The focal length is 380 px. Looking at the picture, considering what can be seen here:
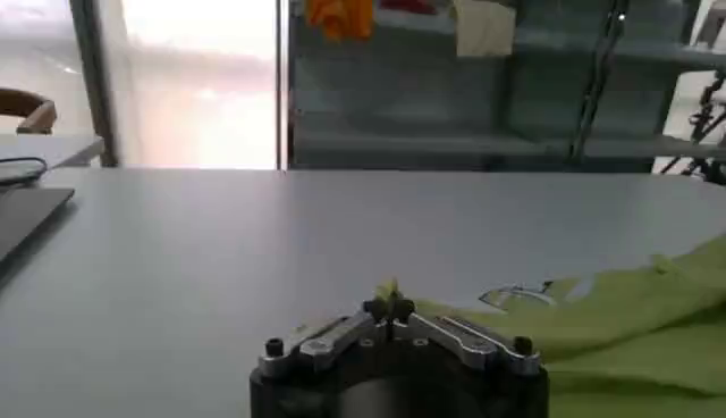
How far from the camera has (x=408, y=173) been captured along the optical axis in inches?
25.04

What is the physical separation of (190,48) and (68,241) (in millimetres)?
1372

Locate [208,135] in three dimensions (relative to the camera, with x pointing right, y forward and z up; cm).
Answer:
(-66.7, 159.5, 33.2)

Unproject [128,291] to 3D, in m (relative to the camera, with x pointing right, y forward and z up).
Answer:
(-0.178, 0.280, -0.059)

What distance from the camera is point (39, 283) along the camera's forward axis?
28.0 centimetres

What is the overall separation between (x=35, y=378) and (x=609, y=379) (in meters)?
0.329

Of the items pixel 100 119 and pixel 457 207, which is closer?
pixel 457 207

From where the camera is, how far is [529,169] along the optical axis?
1.474 metres

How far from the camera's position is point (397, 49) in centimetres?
143.9

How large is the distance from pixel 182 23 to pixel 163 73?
8.07 inches

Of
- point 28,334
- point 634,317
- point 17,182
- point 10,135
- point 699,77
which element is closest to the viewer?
point 28,334

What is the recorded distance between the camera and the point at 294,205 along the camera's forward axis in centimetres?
46.4

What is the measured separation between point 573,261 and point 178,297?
371 mm

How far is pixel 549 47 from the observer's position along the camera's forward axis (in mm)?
1240

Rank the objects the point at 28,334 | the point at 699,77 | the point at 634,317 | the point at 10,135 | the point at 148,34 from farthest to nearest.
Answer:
the point at 699,77
the point at 148,34
the point at 10,135
the point at 634,317
the point at 28,334

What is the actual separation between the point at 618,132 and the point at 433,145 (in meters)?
1.203

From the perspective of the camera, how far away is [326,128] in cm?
123.3

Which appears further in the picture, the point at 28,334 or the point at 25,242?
the point at 25,242

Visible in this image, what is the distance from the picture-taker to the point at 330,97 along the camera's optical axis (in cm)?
145.0

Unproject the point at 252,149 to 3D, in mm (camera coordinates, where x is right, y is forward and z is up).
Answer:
(-493, 1649, 283)

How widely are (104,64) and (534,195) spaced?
1.619 meters

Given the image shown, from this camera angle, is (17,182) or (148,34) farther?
(148,34)

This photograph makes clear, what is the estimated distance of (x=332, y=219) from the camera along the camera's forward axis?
43.4 cm
